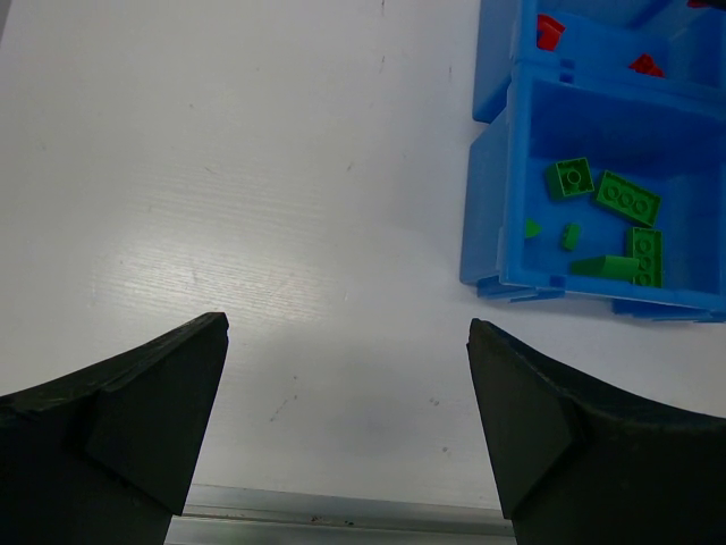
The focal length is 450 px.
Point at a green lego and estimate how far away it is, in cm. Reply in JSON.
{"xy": [624, 198], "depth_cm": 41.6}
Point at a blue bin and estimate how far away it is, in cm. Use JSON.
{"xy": [659, 139], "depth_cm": 35.6}
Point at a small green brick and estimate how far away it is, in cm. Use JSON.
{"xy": [643, 241], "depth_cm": 41.2}
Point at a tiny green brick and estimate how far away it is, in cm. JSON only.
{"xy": [616, 267], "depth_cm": 36.3}
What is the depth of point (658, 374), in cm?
41.2
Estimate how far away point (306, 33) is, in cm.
39.2
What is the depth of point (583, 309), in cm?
40.6
